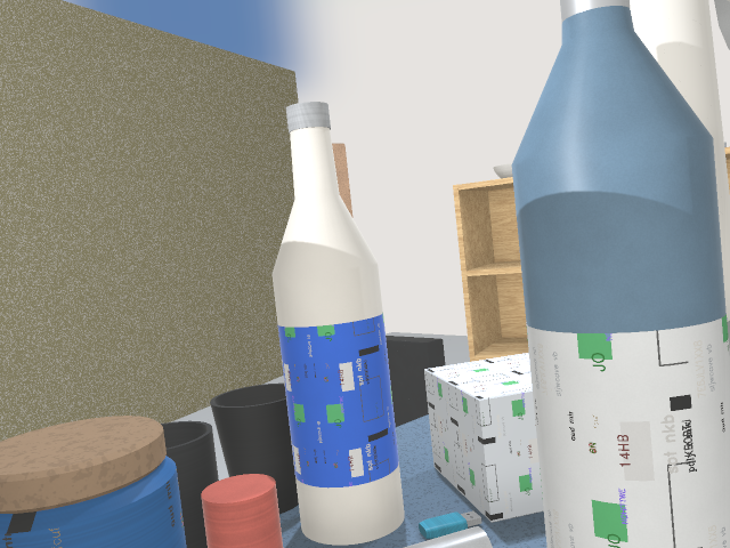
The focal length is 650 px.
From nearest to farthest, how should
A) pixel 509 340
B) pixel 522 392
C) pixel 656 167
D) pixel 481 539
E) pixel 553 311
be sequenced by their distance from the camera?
1. pixel 656 167
2. pixel 553 311
3. pixel 481 539
4. pixel 522 392
5. pixel 509 340

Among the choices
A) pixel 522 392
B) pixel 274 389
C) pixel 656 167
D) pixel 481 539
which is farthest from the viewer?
pixel 274 389

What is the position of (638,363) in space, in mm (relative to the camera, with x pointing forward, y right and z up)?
(268, 113, -37)

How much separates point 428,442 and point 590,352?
382 mm

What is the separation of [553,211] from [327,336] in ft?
0.64

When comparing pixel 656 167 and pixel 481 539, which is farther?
pixel 481 539

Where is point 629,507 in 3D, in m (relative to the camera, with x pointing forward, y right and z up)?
(0.275, 0.111, -0.098)

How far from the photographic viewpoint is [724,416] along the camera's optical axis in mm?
278

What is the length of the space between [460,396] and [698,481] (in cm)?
22.0

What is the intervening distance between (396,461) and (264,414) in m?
0.10

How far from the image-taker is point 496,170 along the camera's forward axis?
1753mm

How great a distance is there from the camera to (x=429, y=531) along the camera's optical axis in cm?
43.3

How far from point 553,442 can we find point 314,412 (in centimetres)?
18.5

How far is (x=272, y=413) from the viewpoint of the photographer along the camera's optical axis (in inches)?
19.23

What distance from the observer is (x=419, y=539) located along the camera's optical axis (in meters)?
0.44

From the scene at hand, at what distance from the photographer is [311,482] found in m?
0.45

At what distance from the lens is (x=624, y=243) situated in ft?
0.87

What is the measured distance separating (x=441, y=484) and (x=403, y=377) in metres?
1.81

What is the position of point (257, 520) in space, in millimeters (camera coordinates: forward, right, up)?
(379, -63, -143)

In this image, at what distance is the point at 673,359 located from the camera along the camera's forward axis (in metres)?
0.27

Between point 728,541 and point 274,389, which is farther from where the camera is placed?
point 274,389

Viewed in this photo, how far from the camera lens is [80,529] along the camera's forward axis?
24.1 cm

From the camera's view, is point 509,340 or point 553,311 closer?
point 553,311
